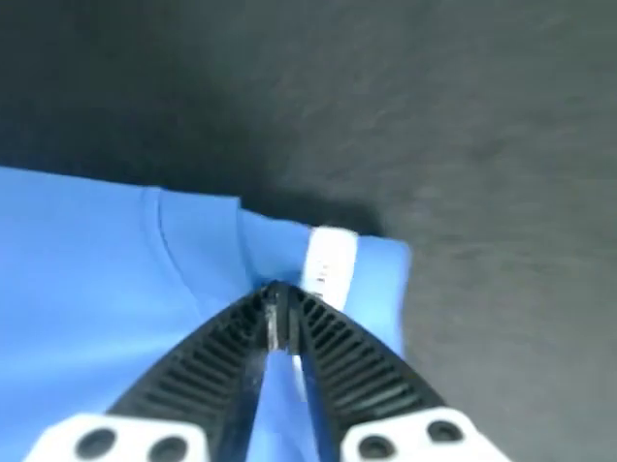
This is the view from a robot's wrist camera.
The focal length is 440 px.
Question: How far away does point x=488, y=144 sit from the point where this was shot? (Unit: centimeters) Digits only.
Answer: 13.6

Question: depth from camera for the white tag at x=329, y=258
(Unit: centimeters) Digits only.
Answer: 13.0

Question: Along the viewing direction, how far away is point x=122, y=202? (Unit: centimeters) Digits only.
Answer: 13.3

Question: How long would a straight line from the white tag at x=329, y=258 to point x=305, y=161 be? (Unit: centimeters) Digits only.
Answer: 3.1

Question: How far into the scene is point x=381, y=75, counting from the camera? (Unit: centimeters) Digits only.
Answer: 13.1

